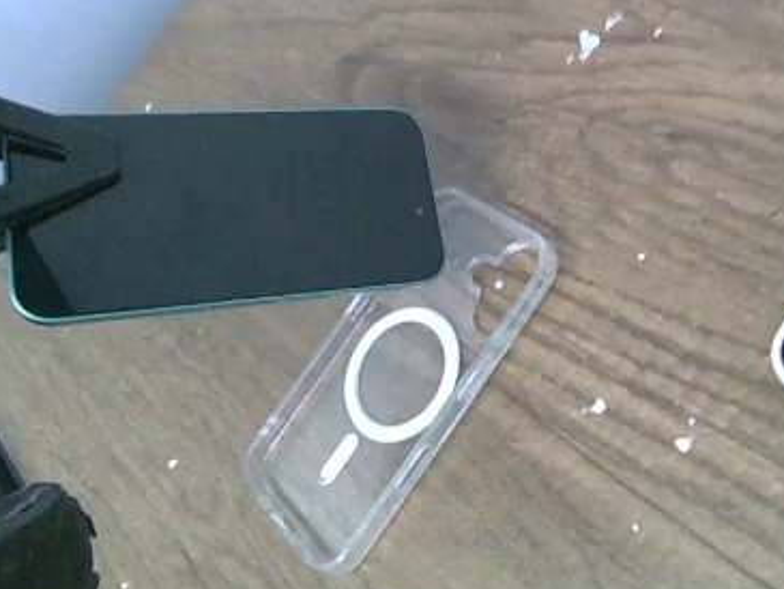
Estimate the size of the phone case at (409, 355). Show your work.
Physical span ~ 15.7 cm
Edge pixels: (285, 534), (507, 214)
Span in pixels = sqrt((507 - 285)**2 + (534 - 214)**2) = 389 px
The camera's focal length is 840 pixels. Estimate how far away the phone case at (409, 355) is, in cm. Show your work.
Distance from the camera = focal length * physical span / span in pixels = 840 * 15.7 / 389 = 33.9 cm
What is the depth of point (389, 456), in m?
0.326
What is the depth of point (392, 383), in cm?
34.2
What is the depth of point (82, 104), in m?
0.638
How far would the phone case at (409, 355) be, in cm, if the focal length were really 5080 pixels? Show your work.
Distance from the camera = focal length * physical span / span in pixels = 5080 * 15.7 / 389 = 205.0 cm
